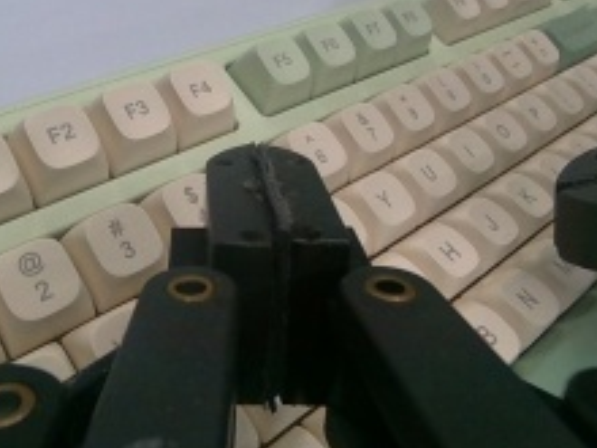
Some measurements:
nearer of the keyboard at (x=66, y=126) and pixel (x=481, y=400) = pixel (x=481, y=400)
nearer to lens (pixel (x=52, y=215) / pixel (x=332, y=134)) = pixel (x=52, y=215)
pixel (x=137, y=357) z-depth = 6 centimeters
farther of pixel (x=392, y=61) and pixel (x=39, y=169) = pixel (x=392, y=61)
pixel (x=85, y=28) depth value = 19 centimeters
